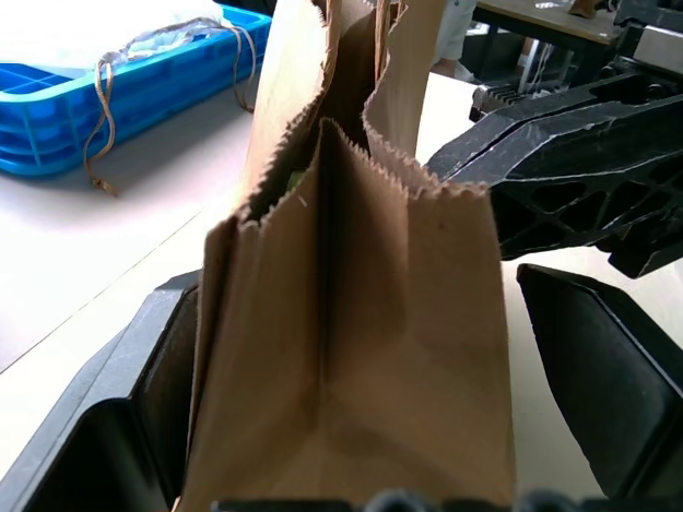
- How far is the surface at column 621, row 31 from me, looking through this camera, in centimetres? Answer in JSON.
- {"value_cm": 10.7}
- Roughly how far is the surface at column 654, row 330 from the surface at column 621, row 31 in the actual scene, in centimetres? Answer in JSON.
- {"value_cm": 8.2}
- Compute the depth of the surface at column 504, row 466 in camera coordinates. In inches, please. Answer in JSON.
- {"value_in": 2.9}
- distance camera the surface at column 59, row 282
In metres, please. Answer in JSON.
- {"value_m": 0.228}
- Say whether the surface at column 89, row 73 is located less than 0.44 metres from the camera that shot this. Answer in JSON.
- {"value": true}
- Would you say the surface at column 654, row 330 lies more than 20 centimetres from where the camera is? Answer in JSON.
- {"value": false}
